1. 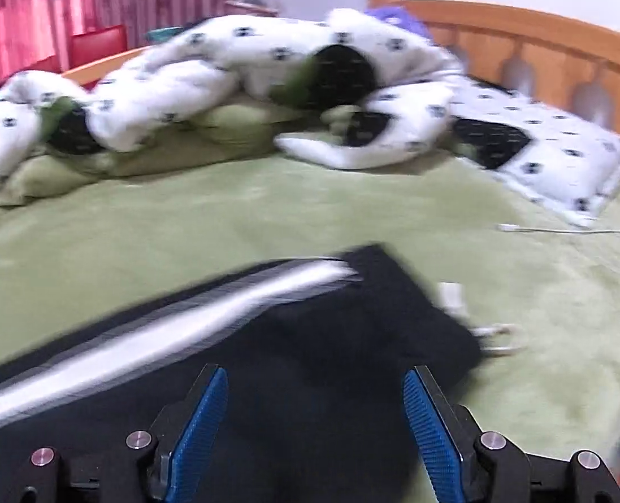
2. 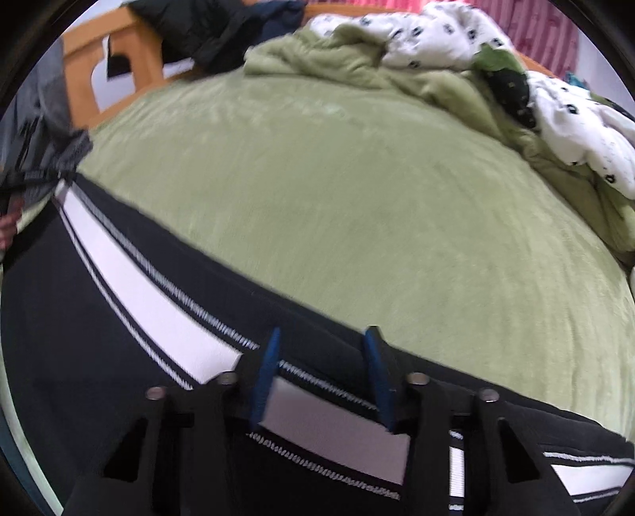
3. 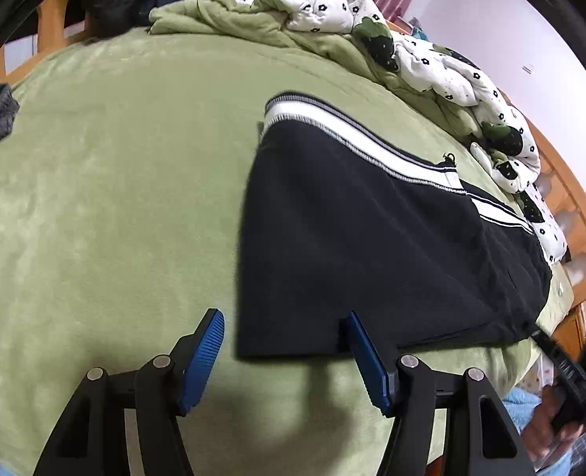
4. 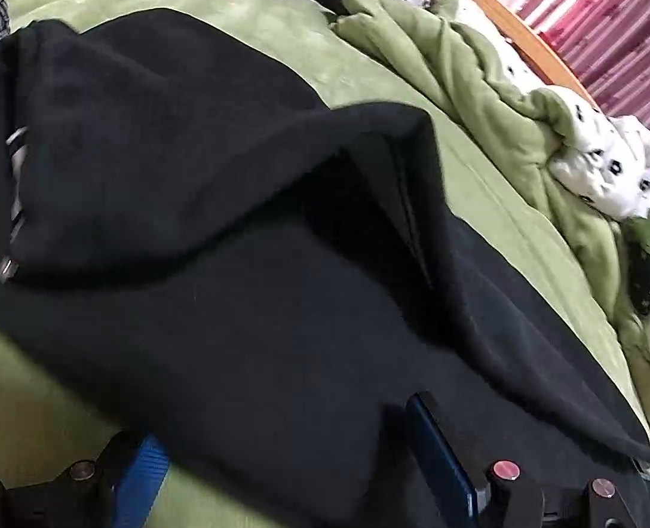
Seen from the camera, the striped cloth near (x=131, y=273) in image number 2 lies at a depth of 137 mm.
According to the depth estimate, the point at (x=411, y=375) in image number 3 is 64 mm from the camera.
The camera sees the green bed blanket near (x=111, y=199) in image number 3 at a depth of 142 mm.
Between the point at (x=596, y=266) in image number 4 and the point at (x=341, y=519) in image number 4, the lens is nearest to the point at (x=341, y=519) in image number 4.
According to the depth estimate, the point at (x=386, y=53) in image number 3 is 534 mm from the camera.
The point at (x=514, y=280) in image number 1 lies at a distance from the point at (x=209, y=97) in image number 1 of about 551 mm.
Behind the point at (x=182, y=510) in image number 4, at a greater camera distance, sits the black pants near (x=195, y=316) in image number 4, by 34 mm.
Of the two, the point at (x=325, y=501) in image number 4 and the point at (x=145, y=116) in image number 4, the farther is the point at (x=145, y=116) in image number 4.
